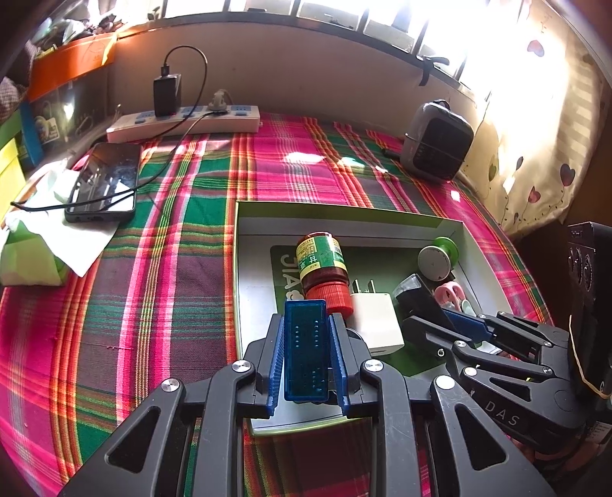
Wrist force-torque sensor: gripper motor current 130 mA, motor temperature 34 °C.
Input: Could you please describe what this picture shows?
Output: A black robotic gripper holds a small blue object above an open, shallow box of assorted items on a table covered with a colourful plaid cloth.
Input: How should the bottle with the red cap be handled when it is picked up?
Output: Gently, gripping around its body.
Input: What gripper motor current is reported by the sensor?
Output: The reported gripper motor current is 130 mA.
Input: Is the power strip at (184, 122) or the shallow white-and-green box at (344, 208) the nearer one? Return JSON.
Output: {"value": "shallow white-and-green box"}
